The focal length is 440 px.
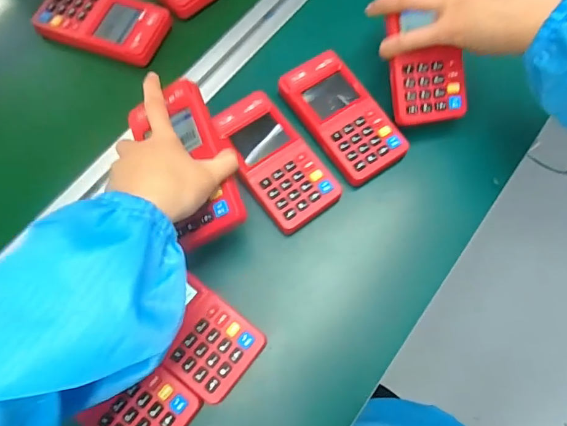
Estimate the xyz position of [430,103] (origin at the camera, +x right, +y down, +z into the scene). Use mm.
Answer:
(144, -107, 419)

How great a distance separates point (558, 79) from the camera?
32.9 centimetres

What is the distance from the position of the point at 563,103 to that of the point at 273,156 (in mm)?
249

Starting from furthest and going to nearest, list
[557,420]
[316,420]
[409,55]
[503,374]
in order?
[503,374], [557,420], [316,420], [409,55]

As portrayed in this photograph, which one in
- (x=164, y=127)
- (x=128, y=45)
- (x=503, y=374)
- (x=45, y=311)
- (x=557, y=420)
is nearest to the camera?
(x=45, y=311)

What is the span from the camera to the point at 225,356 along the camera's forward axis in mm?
362

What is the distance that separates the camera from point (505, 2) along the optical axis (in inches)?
13.64

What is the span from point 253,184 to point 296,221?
5.4 cm

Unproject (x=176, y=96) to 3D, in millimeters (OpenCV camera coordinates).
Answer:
(-90, -99, 378)

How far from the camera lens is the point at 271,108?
1.426 feet

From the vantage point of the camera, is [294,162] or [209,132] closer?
[209,132]

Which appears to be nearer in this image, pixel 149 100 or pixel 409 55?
pixel 149 100

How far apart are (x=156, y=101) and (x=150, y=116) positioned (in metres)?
0.015

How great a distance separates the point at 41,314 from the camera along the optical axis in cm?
22.1

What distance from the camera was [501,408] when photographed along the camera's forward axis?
0.946m

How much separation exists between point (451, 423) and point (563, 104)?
373 mm

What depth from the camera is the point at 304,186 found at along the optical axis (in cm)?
41.2

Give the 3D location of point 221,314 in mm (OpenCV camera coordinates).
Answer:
(-52, 87, 373)

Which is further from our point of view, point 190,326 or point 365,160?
point 365,160

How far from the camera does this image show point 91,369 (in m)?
0.224

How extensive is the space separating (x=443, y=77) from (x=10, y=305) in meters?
0.391

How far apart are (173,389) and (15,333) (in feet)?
0.550

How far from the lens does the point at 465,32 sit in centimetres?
36.9
